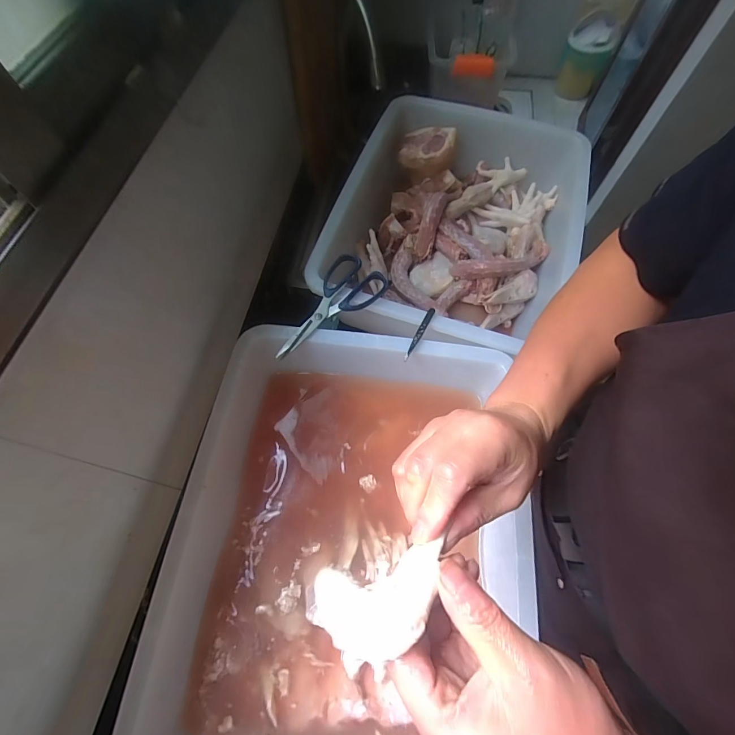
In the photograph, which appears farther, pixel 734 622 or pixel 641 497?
pixel 641 497

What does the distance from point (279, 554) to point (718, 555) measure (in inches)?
16.67

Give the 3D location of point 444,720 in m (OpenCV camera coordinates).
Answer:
(0.035, 0.160, 0.170)

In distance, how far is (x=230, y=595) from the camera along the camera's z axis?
17.19 inches

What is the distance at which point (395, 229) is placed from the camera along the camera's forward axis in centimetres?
68.5

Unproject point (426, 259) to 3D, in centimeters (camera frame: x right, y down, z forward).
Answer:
(10.6, -19.5, 67.2)

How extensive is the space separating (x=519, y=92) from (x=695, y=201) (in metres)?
1.753

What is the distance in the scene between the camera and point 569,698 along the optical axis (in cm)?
16.5

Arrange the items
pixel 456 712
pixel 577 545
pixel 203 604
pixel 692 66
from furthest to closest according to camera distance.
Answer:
1. pixel 692 66
2. pixel 203 604
3. pixel 577 545
4. pixel 456 712

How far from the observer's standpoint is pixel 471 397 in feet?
1.770

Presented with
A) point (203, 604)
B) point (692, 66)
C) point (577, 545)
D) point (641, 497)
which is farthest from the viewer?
point (692, 66)

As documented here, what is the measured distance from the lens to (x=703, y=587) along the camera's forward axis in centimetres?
19.0

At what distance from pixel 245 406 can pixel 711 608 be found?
0.477 metres

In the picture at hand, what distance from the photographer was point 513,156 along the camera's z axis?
680 mm

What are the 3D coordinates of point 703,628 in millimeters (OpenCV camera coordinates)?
(169, 132, 188)

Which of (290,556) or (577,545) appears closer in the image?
(577,545)

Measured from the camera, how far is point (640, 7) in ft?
3.397

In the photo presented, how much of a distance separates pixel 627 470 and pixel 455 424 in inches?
4.06

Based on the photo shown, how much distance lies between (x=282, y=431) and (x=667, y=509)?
16.92 inches

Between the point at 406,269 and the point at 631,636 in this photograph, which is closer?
the point at 631,636

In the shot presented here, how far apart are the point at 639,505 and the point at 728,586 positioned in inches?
1.86

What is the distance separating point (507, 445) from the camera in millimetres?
221

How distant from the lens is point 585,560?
308 millimetres
